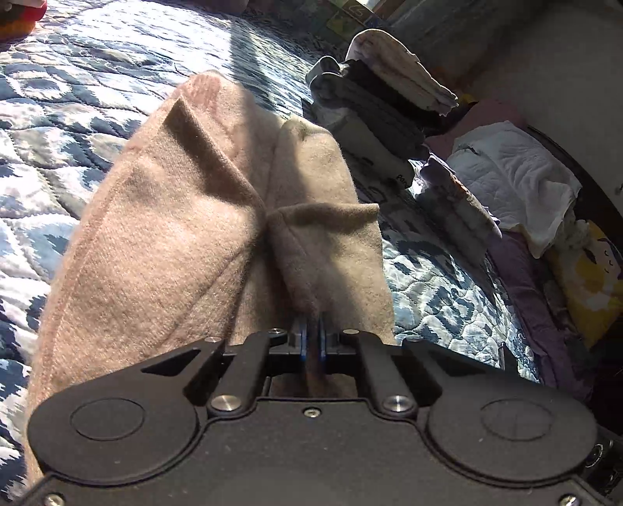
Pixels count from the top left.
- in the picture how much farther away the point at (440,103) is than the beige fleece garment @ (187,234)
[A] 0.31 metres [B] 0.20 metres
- A
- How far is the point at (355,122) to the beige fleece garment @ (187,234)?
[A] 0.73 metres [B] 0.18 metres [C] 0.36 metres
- C
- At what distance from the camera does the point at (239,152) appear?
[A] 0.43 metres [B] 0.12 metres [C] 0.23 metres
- C
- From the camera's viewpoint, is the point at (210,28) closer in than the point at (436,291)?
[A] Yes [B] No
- B
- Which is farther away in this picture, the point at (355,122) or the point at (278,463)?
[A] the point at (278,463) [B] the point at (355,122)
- B
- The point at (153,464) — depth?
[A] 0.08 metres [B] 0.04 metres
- B
